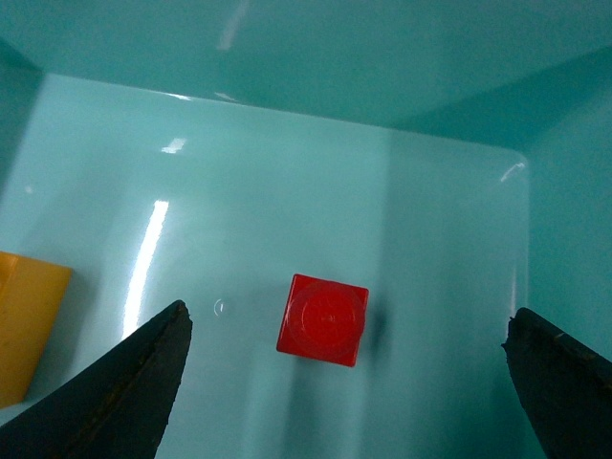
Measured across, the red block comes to 2.9 cm.
